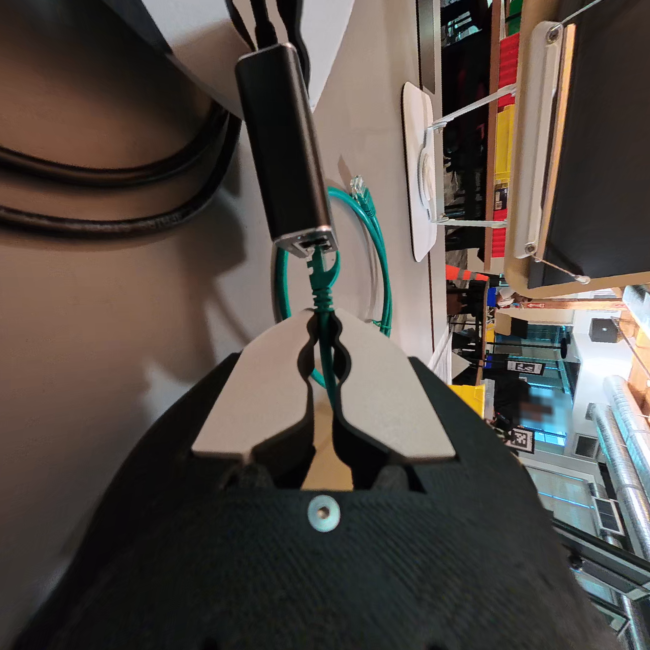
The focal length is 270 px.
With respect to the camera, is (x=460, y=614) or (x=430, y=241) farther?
(x=430, y=241)

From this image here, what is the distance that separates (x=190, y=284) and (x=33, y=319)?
0.166 feet

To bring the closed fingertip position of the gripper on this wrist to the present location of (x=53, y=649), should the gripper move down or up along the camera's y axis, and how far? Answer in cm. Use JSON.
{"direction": "down", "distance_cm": 5.2}

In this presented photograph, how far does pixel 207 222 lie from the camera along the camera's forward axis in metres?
0.12

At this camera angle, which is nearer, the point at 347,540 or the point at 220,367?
the point at 347,540

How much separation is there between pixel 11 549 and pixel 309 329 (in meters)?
0.11

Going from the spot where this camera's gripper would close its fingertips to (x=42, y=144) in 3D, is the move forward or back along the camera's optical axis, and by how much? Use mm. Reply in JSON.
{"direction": "back", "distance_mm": 66}

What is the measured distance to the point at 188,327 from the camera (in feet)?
0.39

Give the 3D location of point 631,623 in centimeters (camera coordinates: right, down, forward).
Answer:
(478.0, 465.3, 424.7)

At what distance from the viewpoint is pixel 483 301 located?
3886 millimetres

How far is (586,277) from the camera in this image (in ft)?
1.10

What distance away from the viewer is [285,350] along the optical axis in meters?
0.10

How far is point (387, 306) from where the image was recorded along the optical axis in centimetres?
28.4

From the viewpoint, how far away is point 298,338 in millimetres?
104

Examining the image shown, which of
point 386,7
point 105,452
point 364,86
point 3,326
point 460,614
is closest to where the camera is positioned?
point 460,614

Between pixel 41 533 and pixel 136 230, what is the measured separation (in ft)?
0.33

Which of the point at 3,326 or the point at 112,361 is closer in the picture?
the point at 3,326

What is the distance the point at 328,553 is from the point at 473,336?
5197 millimetres

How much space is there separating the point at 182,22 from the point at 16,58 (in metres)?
0.05

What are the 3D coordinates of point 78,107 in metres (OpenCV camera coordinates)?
(-0.077, -0.068, 0.086)

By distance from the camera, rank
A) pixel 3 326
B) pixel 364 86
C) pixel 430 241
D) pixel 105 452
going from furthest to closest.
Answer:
pixel 430 241 → pixel 364 86 → pixel 105 452 → pixel 3 326

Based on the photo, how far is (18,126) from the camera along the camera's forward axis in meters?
0.07

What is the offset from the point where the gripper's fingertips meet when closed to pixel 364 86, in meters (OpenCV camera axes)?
(0.036, -0.210, 0.102)

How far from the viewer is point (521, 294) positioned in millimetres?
366

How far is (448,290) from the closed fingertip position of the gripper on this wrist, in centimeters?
476.8

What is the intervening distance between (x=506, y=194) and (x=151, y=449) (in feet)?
6.45

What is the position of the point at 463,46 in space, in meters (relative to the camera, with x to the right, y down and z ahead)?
(0.705, -1.413, 1.384)
